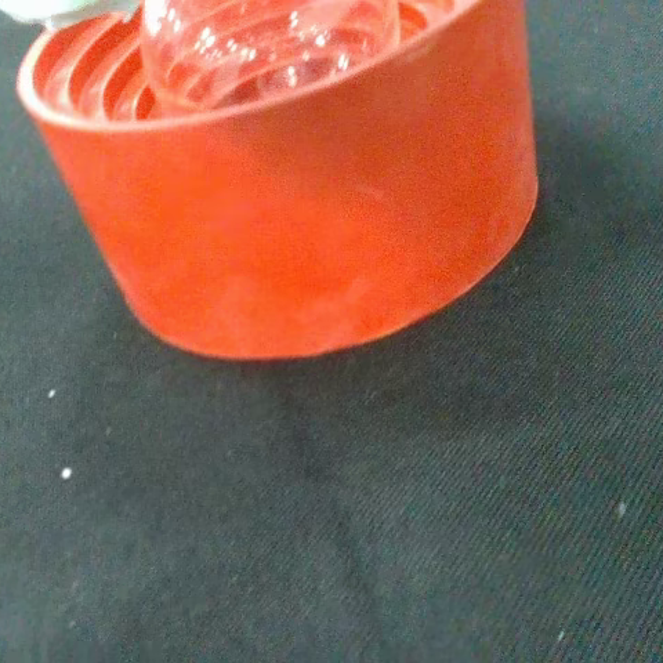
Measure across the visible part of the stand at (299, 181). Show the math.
Physical size ≈ 8.9 cm
Endpoints: (73, 192), (535, 171)
Apparent size = √((535 - 73)² + (192 - 171)²) = 462 px
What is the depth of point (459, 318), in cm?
15.1
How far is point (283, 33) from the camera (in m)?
0.15
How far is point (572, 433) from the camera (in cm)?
12.7
